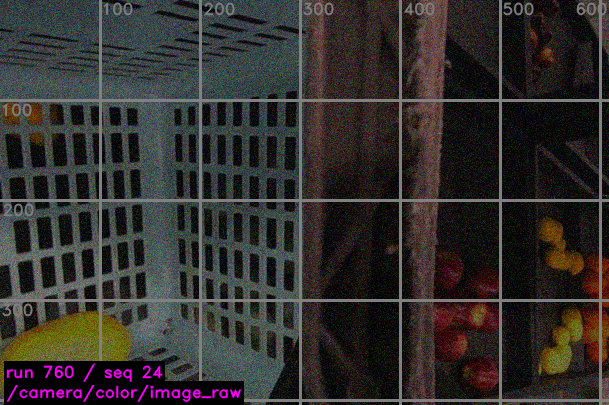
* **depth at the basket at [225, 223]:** 0.327 m
